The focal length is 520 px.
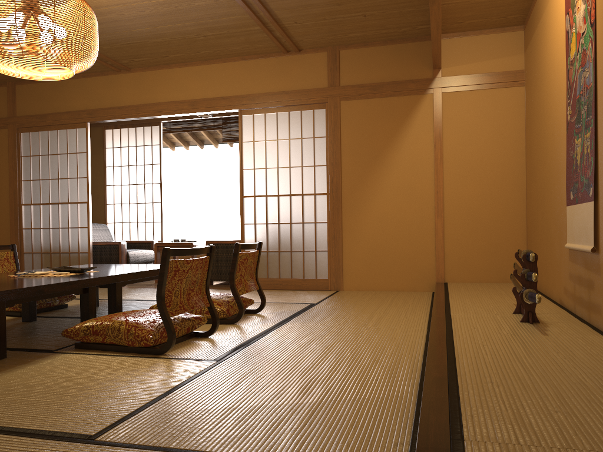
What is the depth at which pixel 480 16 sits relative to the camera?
4.65 m

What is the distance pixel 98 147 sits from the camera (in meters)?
8.02

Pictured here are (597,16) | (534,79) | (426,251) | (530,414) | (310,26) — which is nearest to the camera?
(530,414)

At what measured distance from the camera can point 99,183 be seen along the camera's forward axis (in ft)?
26.3

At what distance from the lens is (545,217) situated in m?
4.00

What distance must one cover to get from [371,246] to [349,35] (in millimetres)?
2074

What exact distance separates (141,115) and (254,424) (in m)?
4.97

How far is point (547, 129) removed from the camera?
3862mm

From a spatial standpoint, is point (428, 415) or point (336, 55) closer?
point (428, 415)

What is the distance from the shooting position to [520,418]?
1.43 m

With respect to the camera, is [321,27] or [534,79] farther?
[321,27]

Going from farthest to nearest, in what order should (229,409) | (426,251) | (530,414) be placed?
(426,251)
(229,409)
(530,414)

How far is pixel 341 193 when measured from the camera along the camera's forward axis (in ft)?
17.5

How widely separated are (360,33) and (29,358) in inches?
157

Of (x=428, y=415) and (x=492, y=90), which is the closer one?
(x=428, y=415)

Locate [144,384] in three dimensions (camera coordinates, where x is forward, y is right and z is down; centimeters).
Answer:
(214, -64, 61)

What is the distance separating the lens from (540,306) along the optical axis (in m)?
3.44

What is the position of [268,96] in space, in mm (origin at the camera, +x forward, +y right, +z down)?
(5510, -351, -1474)

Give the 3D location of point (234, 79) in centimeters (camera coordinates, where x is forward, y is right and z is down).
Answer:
(562, -73, -169)

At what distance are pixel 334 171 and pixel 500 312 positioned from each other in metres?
2.55

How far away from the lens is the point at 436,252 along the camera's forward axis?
5.09 meters

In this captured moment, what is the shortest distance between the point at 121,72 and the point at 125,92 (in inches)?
9.1

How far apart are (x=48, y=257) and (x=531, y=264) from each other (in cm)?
907
